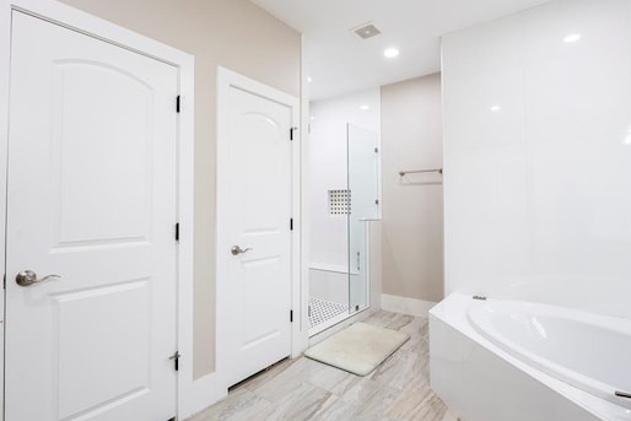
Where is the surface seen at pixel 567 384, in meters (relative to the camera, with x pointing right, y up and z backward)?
(1.02, -0.70, -1.26)

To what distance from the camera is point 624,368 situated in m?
1.68

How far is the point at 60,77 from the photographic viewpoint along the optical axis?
138 cm

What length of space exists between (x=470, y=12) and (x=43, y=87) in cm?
265

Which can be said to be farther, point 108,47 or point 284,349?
point 284,349

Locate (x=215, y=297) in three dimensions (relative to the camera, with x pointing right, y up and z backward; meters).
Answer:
(-0.61, -0.53, -1.99)

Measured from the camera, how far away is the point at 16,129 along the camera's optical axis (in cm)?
128

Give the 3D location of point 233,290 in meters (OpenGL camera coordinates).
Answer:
(-0.53, -0.52, -2.10)

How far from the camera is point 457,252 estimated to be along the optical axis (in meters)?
2.51

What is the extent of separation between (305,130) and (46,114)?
5.41ft

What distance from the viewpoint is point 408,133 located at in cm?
353

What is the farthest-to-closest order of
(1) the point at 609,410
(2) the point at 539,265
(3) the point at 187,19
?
(2) the point at 539,265
(3) the point at 187,19
(1) the point at 609,410

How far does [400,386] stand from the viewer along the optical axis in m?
2.11

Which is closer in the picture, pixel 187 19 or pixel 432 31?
pixel 187 19

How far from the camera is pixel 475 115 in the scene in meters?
2.41

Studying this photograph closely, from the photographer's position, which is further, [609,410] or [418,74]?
[418,74]

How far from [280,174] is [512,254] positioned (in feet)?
5.96

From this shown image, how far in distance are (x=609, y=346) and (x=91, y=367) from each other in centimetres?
269

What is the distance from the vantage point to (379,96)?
12.4 ft

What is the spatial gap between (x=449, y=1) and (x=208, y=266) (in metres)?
2.42

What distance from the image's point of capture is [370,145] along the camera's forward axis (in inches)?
145

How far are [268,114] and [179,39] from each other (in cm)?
72

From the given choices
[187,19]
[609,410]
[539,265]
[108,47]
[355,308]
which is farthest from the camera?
[355,308]
